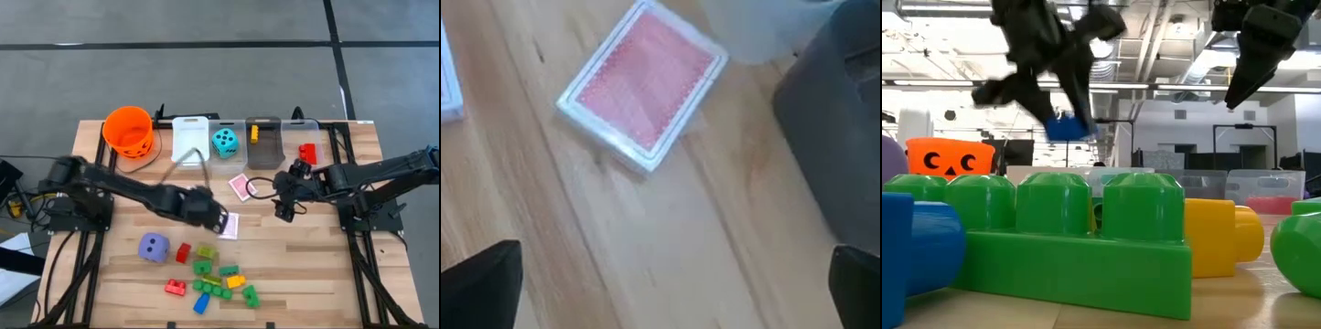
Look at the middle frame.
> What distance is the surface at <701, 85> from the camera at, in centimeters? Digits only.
28.6
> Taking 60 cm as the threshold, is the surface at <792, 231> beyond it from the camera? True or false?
false
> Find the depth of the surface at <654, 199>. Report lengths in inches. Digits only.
11.1
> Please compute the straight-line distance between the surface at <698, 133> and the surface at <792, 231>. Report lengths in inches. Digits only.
3.3
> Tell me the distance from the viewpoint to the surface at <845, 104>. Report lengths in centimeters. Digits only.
24.2
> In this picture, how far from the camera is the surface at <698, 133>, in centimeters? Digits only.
29.9
